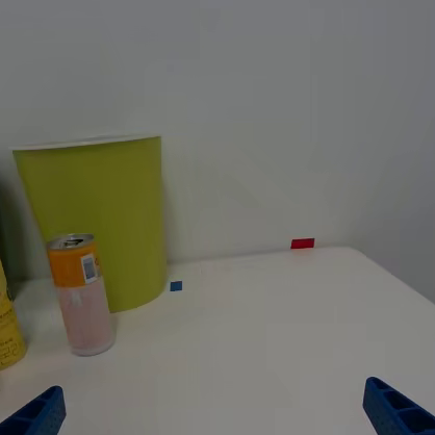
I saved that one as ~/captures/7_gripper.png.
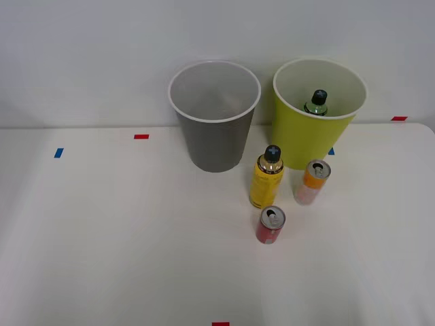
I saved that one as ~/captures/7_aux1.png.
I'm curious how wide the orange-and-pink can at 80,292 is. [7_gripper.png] around 5.0 centimeters
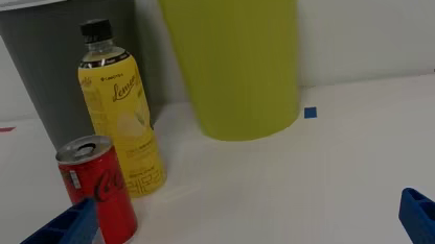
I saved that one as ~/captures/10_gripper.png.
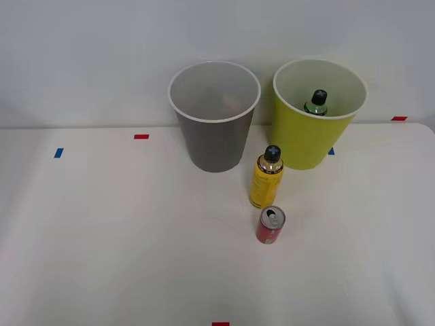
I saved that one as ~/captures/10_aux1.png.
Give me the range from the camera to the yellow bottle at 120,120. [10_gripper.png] around 44.4 centimeters
